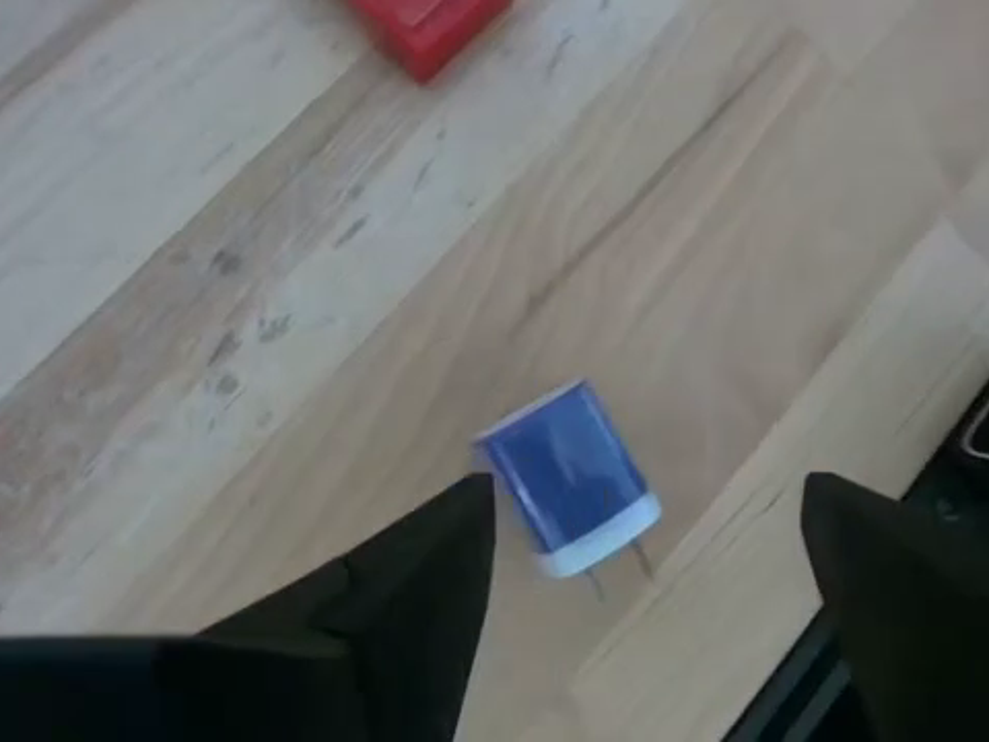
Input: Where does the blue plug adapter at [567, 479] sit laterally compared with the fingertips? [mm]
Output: Left by 14 millimetres
